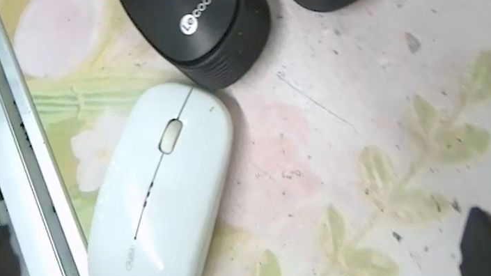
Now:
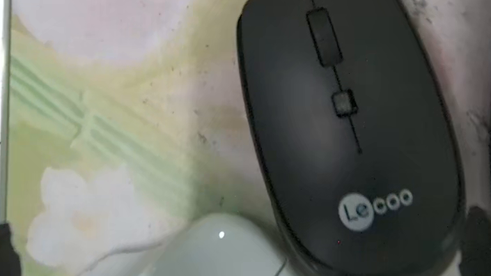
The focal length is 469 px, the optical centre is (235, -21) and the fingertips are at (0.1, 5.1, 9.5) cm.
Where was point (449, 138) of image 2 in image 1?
out of view
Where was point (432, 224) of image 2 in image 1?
[225, 4]
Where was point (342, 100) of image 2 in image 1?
out of view
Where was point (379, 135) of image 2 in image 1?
out of view
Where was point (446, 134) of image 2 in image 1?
out of view
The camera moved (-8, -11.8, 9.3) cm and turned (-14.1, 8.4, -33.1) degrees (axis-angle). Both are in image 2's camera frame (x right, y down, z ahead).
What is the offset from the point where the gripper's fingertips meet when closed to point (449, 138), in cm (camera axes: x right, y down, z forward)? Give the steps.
Match in image 1: out of view, so can't triangulate
Estimated depth ~ 13.4 cm
Right of the camera ~ 6.1 cm
Down from the camera ~ 4.2 cm
From the fingertips = (right, down, depth) - fingertips = (6.1, 4.2, 13.4) - (0.1, 5.1, 9.5) = (6.0, -0.9, 3.9) cm
Between the fingers? no
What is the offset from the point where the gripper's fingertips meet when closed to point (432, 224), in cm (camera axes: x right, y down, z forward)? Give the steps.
Match in image 1: (225, 4)
Lens distortion: small
With the camera's turn undone = (225, 4) rotated by (14.1, -8.4, 33.1) degrees = (179, -137)
Shift in y = -137 - 224 = -361 px
Pixels from centre = -137 - (-21) = -116 px
Depth = (focal length * move down - pixels from centre * move ahead) / shift = (469 * (-11.8) - (-116) * 9.3) / (-361) = (-5534.2 - (-1078.8)) / (-361) = -4455.4 / (-361) = 12.3 cm
Right of the camera ~ 5.2 cm
Down from the camera ~ 6.0 cm
From the fingertips = (right, down, depth) - fingertips = (5.2, 6.0, 12.3) - (0.1, 5.1, 9.5) = (5.1, 0.9, 2.8) cm
Between the fingers? no
